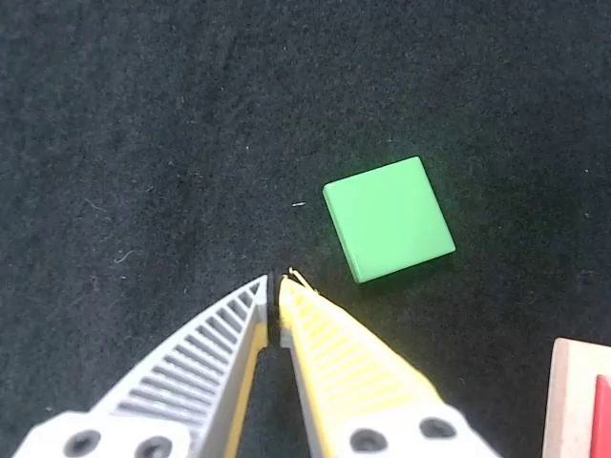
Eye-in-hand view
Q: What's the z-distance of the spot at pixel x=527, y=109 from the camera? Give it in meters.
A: 0.164 meters.
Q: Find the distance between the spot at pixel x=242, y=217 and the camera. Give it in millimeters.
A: It's 151 millimeters away.
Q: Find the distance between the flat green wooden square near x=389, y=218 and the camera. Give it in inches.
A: Estimated at 5.7 inches.
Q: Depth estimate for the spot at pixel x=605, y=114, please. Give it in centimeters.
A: Roughly 16.5 centimeters from the viewpoint.
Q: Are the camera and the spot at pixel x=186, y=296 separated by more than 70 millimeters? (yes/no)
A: yes
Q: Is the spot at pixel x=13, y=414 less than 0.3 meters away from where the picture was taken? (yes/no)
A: yes
